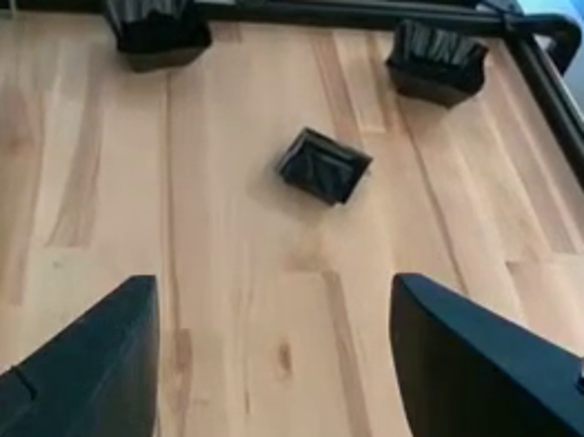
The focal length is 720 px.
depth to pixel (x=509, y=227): 59.1 centimeters
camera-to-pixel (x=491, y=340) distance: 8.5 centimeters
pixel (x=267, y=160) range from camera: 59.0 centimeters
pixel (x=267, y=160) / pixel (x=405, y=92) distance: 16.6 centimeters
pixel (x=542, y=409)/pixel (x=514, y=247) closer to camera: Pixel (x=542, y=409)
